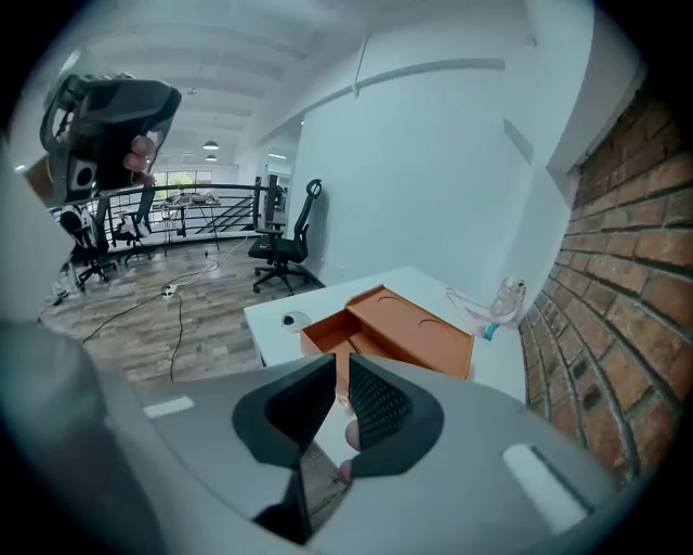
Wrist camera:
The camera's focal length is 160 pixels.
i need the depth for point <380, 168>
A) 1.1 m
B) 0.7 m
C) 1.6 m
Answer:
A) 1.1 m
What's the camera's distance to point <253, 194>?
A) 3.0 m
B) 1.7 m
C) 9.2 m
D) 5.3 m
Answer:
A) 3.0 m
Which one's further back, point <299, 166> or the container at <403, 326>?
A) the container at <403, 326>
B) point <299, 166>
Answer:
B) point <299, 166>
Taking depth into account, what's the distance between point <336, 349> and point <253, 194>?
A) 3.8 m
B) 38.8 m
C) 17.9 m
D) 8.2 m
Answer:
A) 3.8 m
Who's farther from the camera here, point <247, 138> or point <336, 349>?
A) point <336, 349>
B) point <247, 138>
Answer:
B) point <247, 138>
Can you tell me whether point <298, 125> or point <242, 361> is closer to the camera?
A) point <242, 361>
B) point <298, 125>
Answer:
A) point <242, 361>
Estimate how far point <242, 361> lies from the container at <403, 326> in the physical scene.
A) 1.1 m
B) 1.7 m
C) 0.7 m
Answer:
A) 1.1 m
